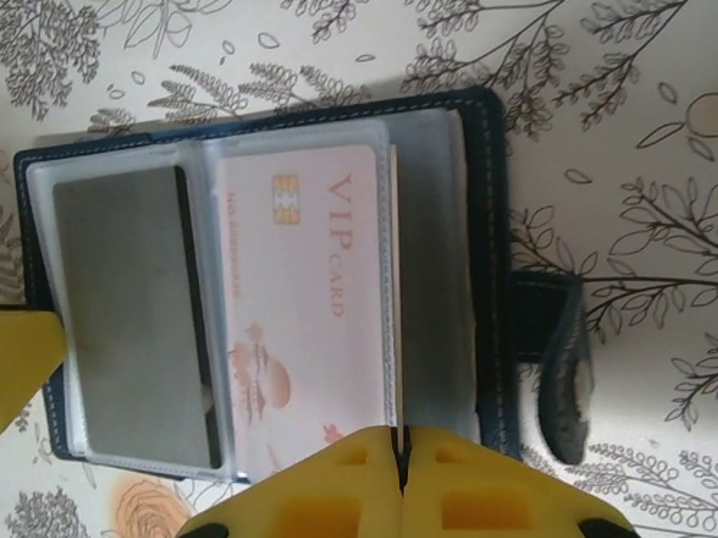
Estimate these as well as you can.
Question: is pixel [204, 394] behind pixel [12, 2] depth-wise
Answer: No

Question: Now find how far pixel [12, 2] is from pixel [358, 367]. Reply in plain English.
Answer: About 17.2 cm, straight-line.

Question: Measure how far pixel [385, 312] and pixel [702, 495] are from each other. Reply in plain English.
Answer: My estimate is 7.8 cm.

Question: Please report the distance between the lens and pixel [402, 302]. Reply in plain English.
Answer: Looks like 13.3 cm.

